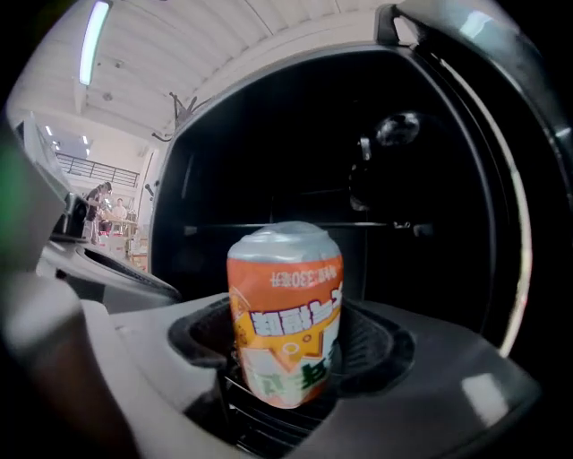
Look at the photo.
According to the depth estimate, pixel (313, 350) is 50 mm from the camera.
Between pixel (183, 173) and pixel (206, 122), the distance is 94 mm.
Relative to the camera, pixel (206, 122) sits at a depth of 146 mm.
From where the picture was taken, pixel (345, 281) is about 323 mm away.
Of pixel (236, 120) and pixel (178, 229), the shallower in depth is pixel (236, 120).
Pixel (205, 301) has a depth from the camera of 63 mm.
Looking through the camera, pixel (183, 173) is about 187 mm away.
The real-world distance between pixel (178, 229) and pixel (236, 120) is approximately 192 mm.
